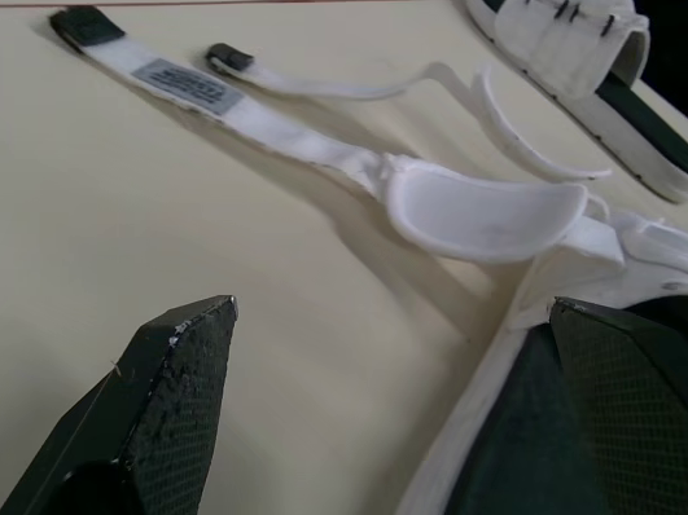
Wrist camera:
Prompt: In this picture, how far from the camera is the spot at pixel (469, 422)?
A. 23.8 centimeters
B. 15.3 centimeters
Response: B

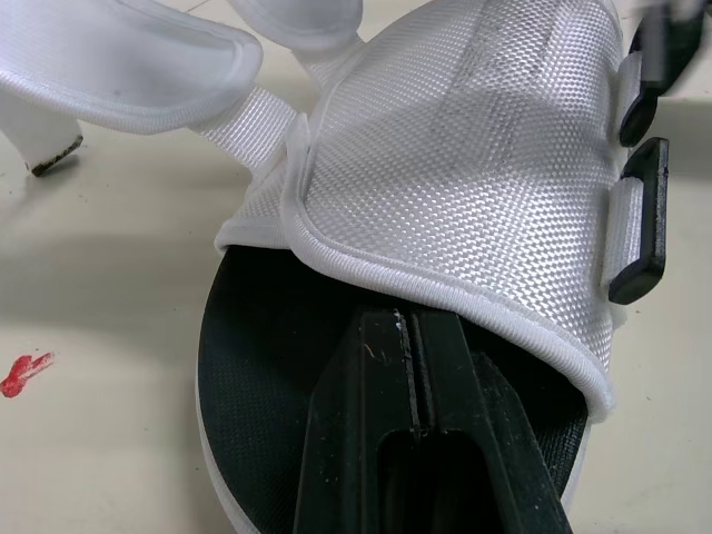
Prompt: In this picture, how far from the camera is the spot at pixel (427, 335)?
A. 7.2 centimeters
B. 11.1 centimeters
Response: A

